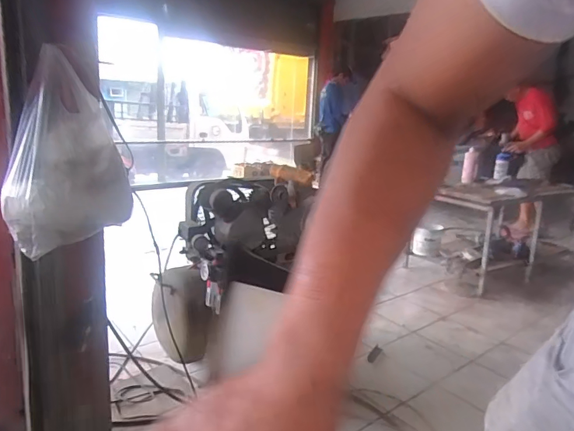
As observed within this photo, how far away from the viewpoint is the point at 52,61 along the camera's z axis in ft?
2.68

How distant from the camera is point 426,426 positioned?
5.507ft

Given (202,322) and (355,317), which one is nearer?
(355,317)

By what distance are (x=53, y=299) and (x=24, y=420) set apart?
29.5cm

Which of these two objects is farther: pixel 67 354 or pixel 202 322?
pixel 202 322

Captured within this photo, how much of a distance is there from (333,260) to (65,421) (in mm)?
1106

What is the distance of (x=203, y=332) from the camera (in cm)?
156.2

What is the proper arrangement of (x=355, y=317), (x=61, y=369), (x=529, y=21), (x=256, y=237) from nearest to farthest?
(x=529, y=21) → (x=355, y=317) → (x=61, y=369) → (x=256, y=237)

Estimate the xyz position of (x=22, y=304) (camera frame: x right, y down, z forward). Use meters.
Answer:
(-0.606, 0.204, 0.964)

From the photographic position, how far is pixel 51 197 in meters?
0.77

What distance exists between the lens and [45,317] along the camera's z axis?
1016mm

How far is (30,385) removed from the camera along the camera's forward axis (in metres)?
1.01

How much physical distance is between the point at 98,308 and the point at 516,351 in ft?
7.07

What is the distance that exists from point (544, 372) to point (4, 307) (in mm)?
1045

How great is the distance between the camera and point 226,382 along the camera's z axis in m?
0.29

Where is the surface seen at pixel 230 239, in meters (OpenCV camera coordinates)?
(-0.231, 0.096, 1.734)

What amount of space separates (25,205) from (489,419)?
0.78 m

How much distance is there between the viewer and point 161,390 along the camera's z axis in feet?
5.57

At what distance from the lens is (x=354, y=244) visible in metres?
0.29

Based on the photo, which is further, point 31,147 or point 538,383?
point 31,147

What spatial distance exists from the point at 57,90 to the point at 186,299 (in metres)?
0.93

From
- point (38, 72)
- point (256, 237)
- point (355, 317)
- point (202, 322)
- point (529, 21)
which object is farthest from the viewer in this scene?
point (256, 237)

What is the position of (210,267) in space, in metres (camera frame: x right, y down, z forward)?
(-0.270, 0.183, 1.518)
